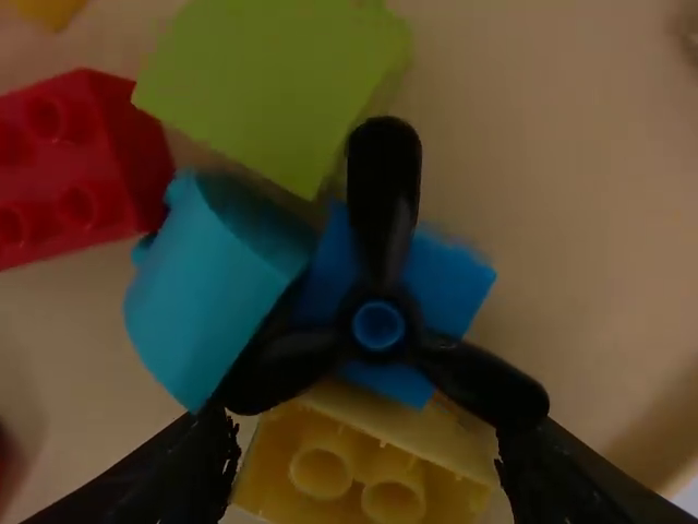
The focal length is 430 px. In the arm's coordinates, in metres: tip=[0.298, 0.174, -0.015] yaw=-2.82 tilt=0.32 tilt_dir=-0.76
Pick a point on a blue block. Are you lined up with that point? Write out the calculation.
Blue block: at (453, 283)
Where the gripper would land: (360, 420)
Gap right in the image ≈ 0.019 m
Gap up in the image ≈ 0.035 m
Image right, in the arm's axes = (cos(yaw), sin(yaw)) = (cos(-2.82), sin(-2.82)) = (-0.949, -0.316)
Image up, in the arm's axes = (-sin(yaw), cos(yaw)) = (0.316, -0.949)
Move = gap right * image right + gap up * image up = 0.019 * (-0.949, -0.316) + 0.035 * (0.316, -0.949) = (-0.007, -0.039) m
Target = tip + move = (0.298, 0.174) + (-0.007, -0.039) = (0.291, 0.135) m
Distance to move = sqrt((-0.007)^2 + (-0.039)^2) = 0.040 m
Lined up (within 0.02 m)? 0.040 >= 0.02, so no
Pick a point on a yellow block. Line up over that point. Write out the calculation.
Yellow block: at (356, 448)
Where the gripper would land: (360, 420)
Gap right in the image ≈ 0.002 m
Gap up in the image ≈ 0.002 m
Image right, in the arm's axes = (cos(yaw), sin(yaw)) = (cos(-2.82), sin(-2.82)) = (-0.949, -0.316)
Image up, in the arm's axes = (-sin(yaw), cos(yaw)) = (0.316, -0.949)
Move = gap right * image right + gap up * image up = 0.002 * (-0.949, -0.316) + 0.002 * (0.316, -0.949) = (-0.001, -0.003) m
Target = tip + move = (0.298, 0.174) + (-0.001, -0.003) = (0.297, 0.171) m
Distance to move = sqrt((-0.001)^2 + (-0.003)^2) = 0.003 m
Lined up before moving (within 0.02 m)? 0.003 < 0.02, so yes
